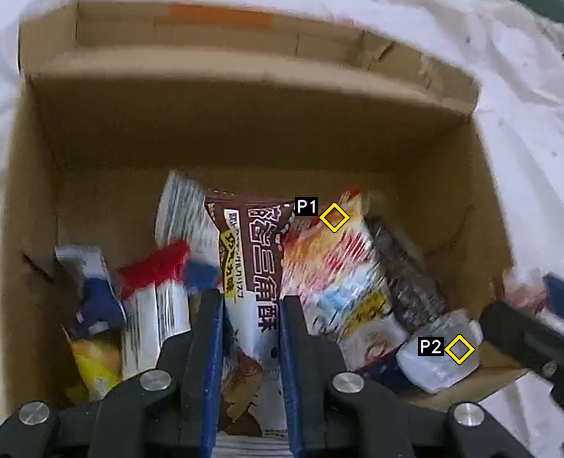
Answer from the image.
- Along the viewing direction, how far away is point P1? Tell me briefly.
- Point P1 sits about 0.219 meters away.
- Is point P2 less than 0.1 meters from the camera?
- no
